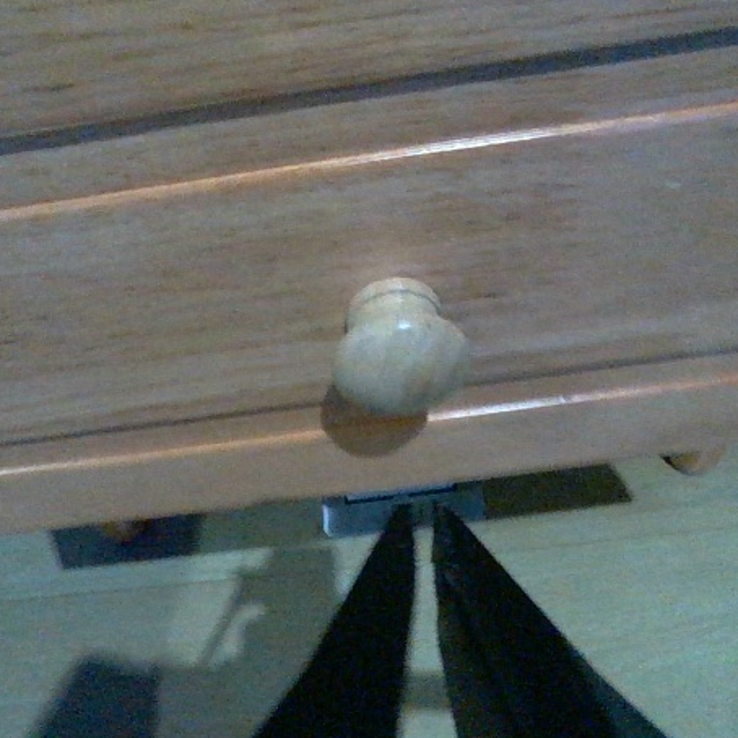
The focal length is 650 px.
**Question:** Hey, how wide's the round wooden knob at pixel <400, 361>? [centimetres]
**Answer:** 2.3

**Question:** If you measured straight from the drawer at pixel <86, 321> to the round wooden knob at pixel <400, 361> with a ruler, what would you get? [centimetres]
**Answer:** 5.9

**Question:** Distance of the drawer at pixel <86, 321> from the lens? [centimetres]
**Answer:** 12.1

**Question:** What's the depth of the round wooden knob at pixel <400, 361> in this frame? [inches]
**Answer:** 4.4

